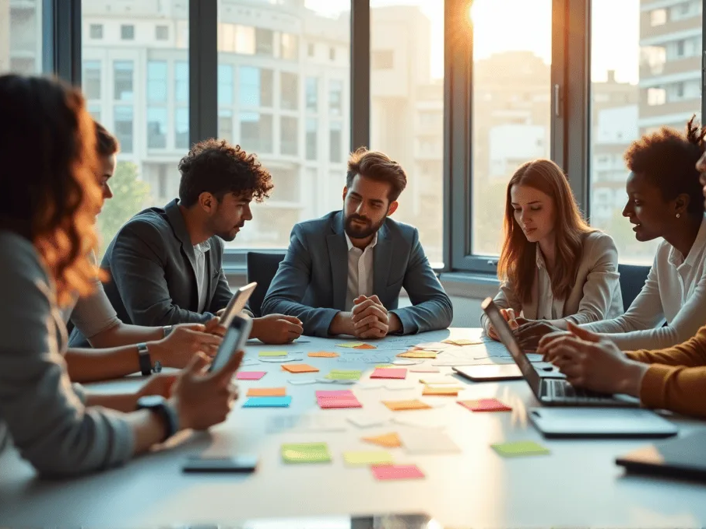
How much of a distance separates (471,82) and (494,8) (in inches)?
17.2

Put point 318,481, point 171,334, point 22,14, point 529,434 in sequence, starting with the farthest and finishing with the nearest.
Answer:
point 22,14
point 171,334
point 529,434
point 318,481

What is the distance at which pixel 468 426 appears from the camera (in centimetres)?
152

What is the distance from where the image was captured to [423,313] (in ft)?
9.87

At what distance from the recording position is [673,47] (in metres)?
3.68

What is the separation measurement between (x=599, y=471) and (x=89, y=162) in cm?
94

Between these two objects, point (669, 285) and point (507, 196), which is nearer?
point (669, 285)

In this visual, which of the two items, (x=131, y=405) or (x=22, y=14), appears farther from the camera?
(x=22, y=14)

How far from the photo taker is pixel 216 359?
143cm

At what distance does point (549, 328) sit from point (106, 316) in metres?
1.38

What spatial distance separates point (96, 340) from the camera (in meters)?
2.45

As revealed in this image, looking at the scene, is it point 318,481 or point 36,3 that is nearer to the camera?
point 318,481

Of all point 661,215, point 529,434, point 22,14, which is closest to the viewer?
point 529,434

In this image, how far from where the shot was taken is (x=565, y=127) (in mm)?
4174

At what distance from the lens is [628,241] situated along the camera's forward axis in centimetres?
405

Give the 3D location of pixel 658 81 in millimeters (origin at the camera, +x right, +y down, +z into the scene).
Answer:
(1467, -882, 3790)

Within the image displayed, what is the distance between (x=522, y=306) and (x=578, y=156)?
1.30 m

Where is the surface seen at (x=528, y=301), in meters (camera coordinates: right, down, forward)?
(0.70, 0.15, 3.16)

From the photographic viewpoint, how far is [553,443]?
54.8 inches

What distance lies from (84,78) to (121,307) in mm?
2171

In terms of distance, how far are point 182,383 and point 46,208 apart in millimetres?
374

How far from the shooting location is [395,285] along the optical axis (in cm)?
345

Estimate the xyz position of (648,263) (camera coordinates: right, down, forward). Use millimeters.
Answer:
(1476, -6, 3946)
